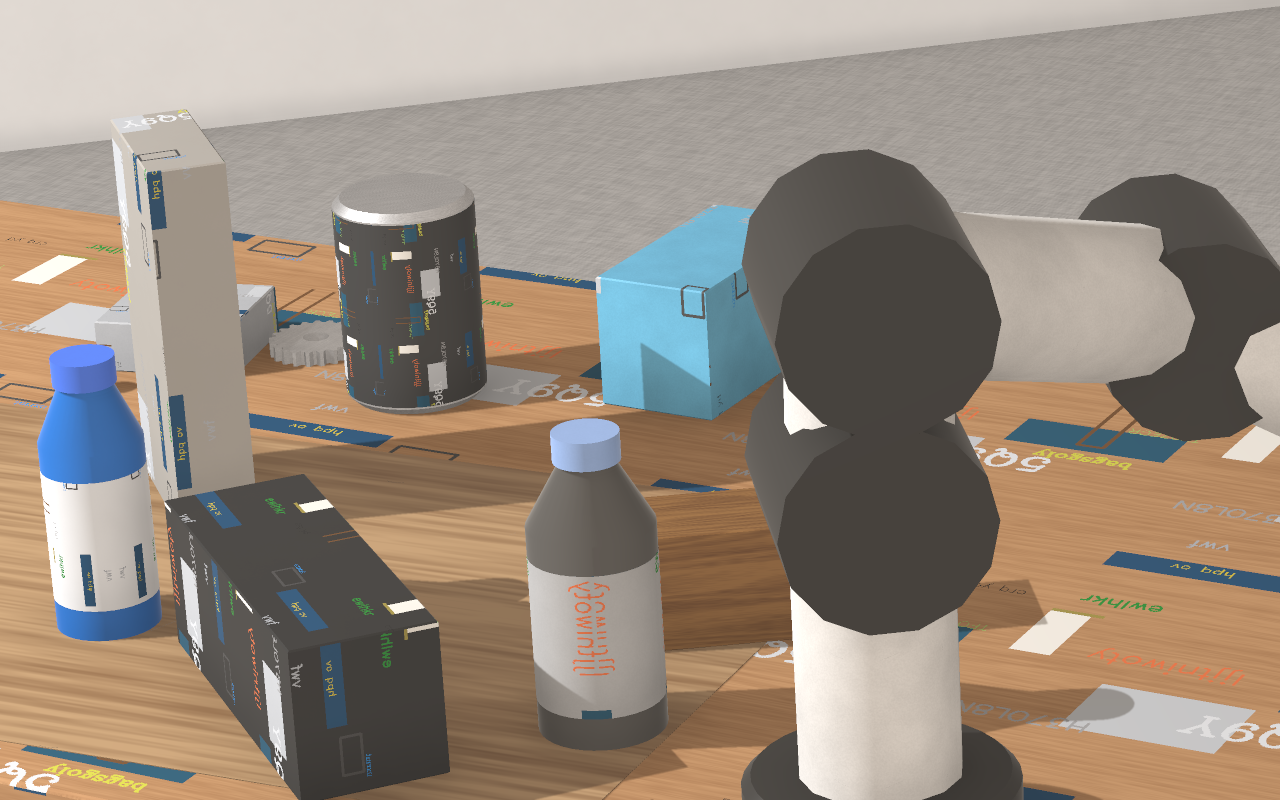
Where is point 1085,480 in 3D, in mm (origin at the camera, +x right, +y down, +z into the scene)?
(219, 39, 2276)

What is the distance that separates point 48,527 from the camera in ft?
7.062

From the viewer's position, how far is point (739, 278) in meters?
2.383

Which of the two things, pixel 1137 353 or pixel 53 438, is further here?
pixel 53 438

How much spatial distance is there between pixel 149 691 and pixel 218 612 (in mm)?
64

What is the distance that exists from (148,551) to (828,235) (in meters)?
0.502

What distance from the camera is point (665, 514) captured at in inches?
83.37

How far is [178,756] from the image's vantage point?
6.680ft

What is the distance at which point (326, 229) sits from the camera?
17.001ft

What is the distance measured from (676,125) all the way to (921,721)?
3630 mm

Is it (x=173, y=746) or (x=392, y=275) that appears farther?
(x=392, y=275)

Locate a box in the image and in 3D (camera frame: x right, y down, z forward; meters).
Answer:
(182, 304), at (-0.220, -0.046, 2.235)

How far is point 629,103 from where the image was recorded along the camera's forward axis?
5.557 metres

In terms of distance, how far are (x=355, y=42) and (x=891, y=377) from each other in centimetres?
381.4

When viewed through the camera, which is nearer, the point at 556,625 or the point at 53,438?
the point at 556,625

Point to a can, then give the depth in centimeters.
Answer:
(409, 293), 238.3 centimeters

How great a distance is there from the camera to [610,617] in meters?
1.995

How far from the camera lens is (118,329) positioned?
248.6 cm

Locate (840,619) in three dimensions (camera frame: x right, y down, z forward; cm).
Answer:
(7.9, 8.6, 182.6)
